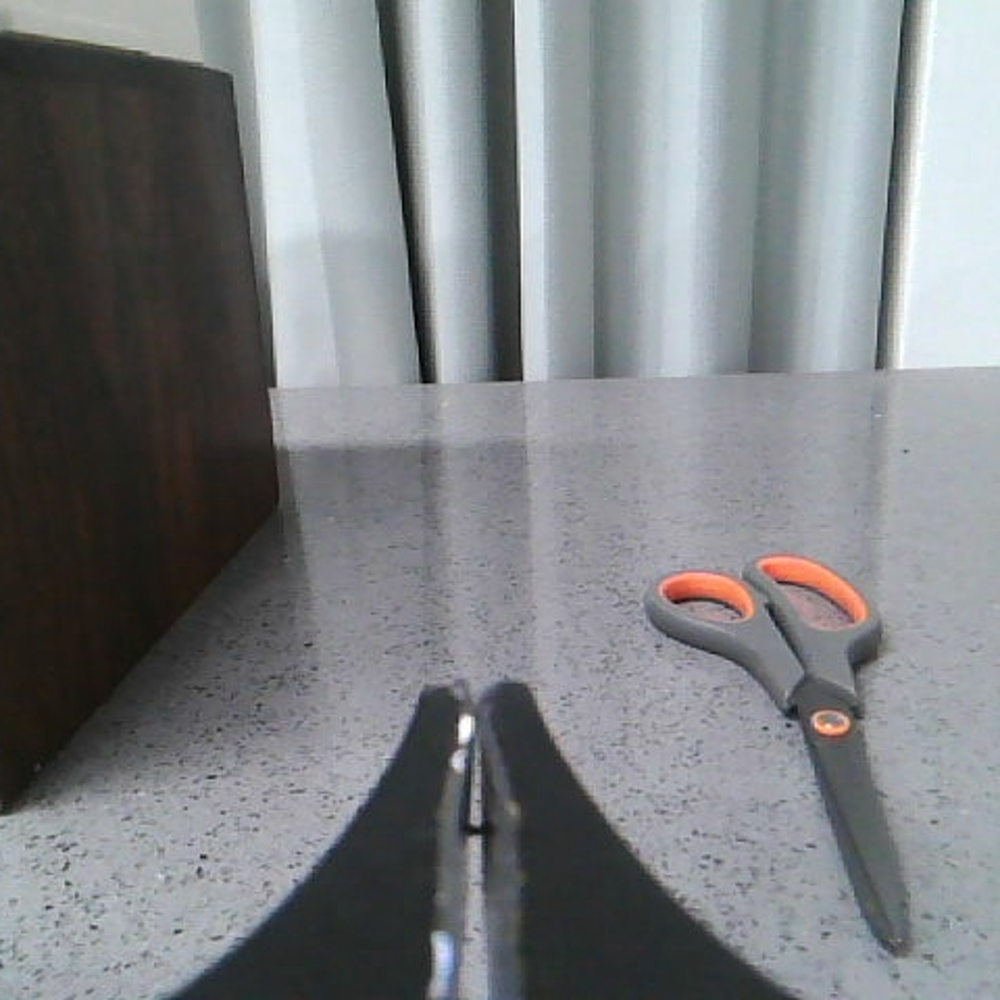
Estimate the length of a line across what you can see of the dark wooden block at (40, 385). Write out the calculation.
Real span ≈ 21.1 cm
Edge pixels: (40, 42), (40, 763)
Apparent span = 763 - 42 = 721 px
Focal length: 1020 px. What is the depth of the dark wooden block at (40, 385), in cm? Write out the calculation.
Depth = focal length · real span / apparent span = 1020 · 21.1 / 721 = 29.9 cm
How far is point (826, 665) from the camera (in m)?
0.326
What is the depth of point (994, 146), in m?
0.672
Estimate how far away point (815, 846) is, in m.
0.261
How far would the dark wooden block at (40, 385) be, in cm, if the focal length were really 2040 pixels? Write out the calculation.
Depth = focal length · real span / apparent span = 2040 · 21.1 / 721 = 59.7 cm
